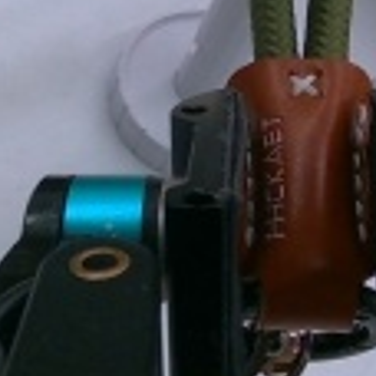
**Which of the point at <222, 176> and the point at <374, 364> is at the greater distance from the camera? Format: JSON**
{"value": "point at <374, 364>"}

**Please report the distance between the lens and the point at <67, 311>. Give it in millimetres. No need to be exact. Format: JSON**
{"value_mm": 64}

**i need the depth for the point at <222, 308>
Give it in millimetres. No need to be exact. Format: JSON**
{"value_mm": 80}

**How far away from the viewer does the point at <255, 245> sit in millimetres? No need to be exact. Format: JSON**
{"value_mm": 93}

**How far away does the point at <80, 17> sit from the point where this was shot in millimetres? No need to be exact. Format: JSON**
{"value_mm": 247}

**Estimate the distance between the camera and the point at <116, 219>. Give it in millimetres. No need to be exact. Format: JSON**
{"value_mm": 85}

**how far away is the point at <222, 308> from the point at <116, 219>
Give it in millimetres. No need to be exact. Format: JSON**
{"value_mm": 16}

